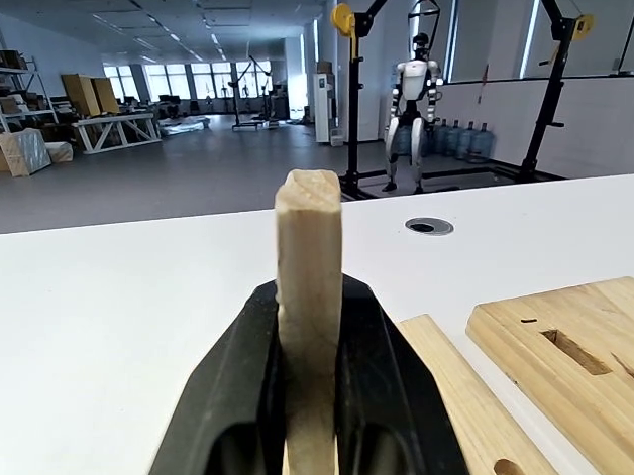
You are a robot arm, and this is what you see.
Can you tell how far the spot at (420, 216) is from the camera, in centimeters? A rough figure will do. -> 36 centimeters.
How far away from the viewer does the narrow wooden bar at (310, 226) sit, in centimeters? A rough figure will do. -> 6 centimeters.
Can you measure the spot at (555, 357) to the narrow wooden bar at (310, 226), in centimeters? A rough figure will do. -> 16 centimeters.
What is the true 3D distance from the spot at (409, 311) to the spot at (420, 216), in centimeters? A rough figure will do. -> 18 centimeters.
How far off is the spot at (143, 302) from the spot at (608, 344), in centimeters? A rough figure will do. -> 29 centimeters.
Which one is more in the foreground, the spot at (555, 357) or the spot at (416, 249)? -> The spot at (555, 357).
